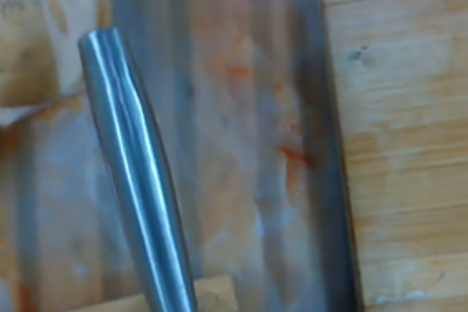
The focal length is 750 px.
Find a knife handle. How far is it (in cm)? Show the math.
Position in the image: (125, 120)
Edge pixels: (115, 192), (170, 177)
Size in pixels = √((170 - 115)² + (192 - 177)²) = 57 px
True size ≈ 2.1 cm
Depth = focal length × true size / size in pixels = 750 × 2.1 / 57 = 27.6 cm
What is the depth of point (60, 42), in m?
0.324
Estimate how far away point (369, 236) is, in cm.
34.7
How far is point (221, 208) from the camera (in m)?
0.367
